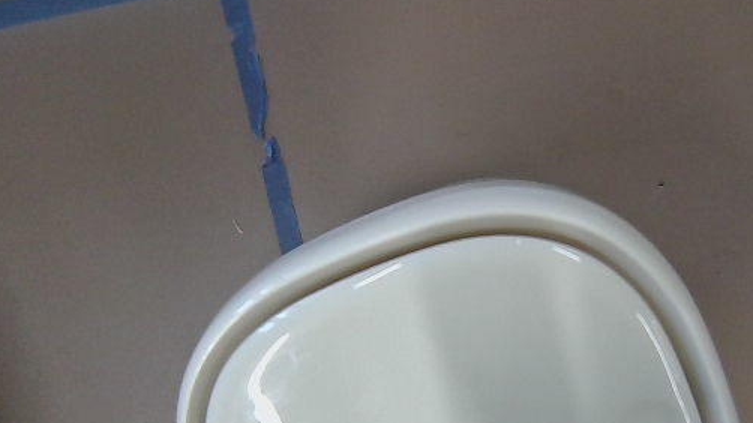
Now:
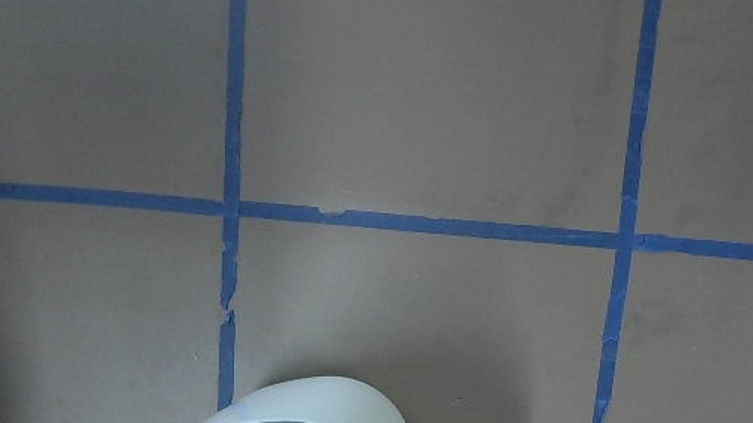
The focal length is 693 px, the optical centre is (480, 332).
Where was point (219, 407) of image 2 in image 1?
hidden
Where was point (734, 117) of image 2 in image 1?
out of view
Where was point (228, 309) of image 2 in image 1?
[267, 137]
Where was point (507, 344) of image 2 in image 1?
[723, 69]
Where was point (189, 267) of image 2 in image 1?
[188, 84]
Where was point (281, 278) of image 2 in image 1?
[334, 60]
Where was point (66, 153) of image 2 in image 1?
out of view
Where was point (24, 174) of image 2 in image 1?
out of view
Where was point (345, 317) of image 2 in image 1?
[451, 97]
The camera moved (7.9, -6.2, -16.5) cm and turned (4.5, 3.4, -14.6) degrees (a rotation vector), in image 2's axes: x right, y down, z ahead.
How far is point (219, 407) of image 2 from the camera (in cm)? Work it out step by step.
Same point in image 1: hidden, so can't triangulate
Depth ≈ 45.3 cm
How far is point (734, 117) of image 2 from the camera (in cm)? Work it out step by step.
Same point in image 1: out of view, so can't triangulate
Depth ≈ 41.2 cm
